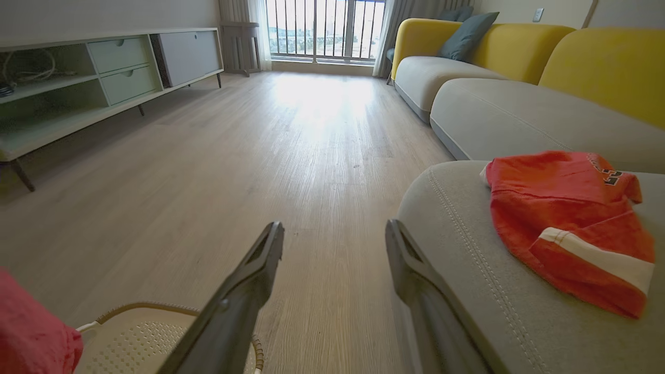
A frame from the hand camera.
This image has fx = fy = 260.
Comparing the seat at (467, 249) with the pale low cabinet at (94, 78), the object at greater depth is the pale low cabinet.
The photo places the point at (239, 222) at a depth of 0.854 meters.
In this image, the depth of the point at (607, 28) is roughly 1.108 meters.
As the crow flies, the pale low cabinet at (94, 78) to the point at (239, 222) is 1.053 meters.
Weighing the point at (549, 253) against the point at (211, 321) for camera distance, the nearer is the point at (211, 321).
